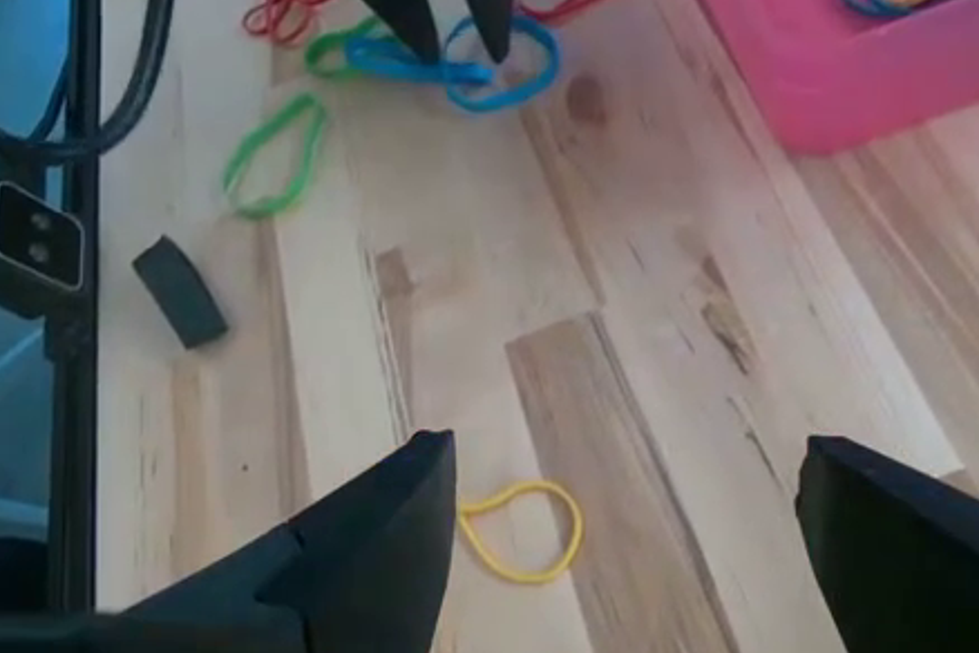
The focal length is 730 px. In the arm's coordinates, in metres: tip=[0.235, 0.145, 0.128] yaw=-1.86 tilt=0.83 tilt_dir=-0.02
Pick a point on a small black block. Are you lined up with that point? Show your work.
Small black block: at (177, 291)
Where the gripper would land if lowered straight down: (722, 567)
Gap right in the picture ≈ -0.219 m
Gap up in the picture ≈ 0.118 m
Picture right, in the arm's axes = (cos(yaw), sin(yaw)) = (cos(-1.86), sin(-1.86)) = (-0.285, -0.958)
Picture up, in the arm's axes = (-sin(yaw), cos(yaw)) = (0.958, -0.285)
Move = gap right × picture right + gap up × picture up = -0.219 × (-0.285, -0.958) + 0.118 × (0.958, -0.285) = (0.175, 0.176) m
New position = tip + move = (0.235, 0.145) + (0.175, 0.176) = (0.410, 0.321) m
Length of the move = √(0.175² + 0.176²) = 0.248 m
Lined up (within 0.02 m)? 0.248 ≥ 0.02, so no
